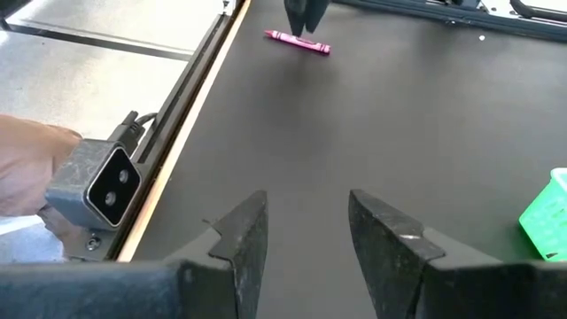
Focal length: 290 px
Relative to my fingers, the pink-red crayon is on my right.
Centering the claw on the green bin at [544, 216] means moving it 7.4 inches right and 2.4 inches down.
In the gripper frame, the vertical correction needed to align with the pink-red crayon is 2.3 inches up.
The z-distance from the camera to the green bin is 8.5 inches.
